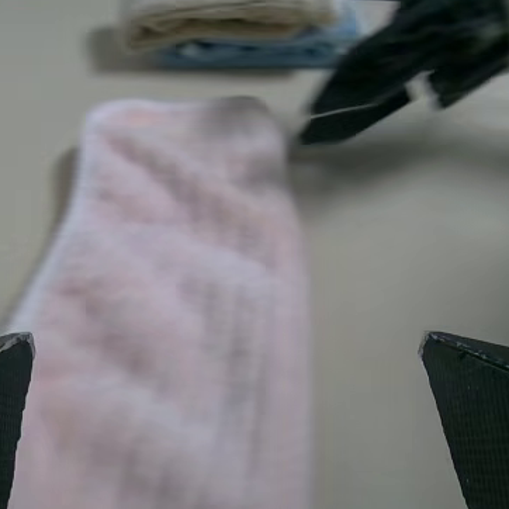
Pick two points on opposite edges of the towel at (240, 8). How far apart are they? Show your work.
Actual size ≈ 16.9 cm
Edges: (121, 8), (342, 8)
Size in the image = 342 − 121 = 221 px
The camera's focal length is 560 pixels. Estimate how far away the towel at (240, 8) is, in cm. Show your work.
Distance from the camera = focal length × actual size / size in the image = 560 × 16.9 / 221 = 42.8 cm
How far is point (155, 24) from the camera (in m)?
0.416
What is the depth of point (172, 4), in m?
0.405
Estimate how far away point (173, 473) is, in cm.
17.5
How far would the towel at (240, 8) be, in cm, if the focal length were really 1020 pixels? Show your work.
Distance from the camera = focal length × actual size / size in the image = 1020 × 16.9 / 221 = 78.0 cm
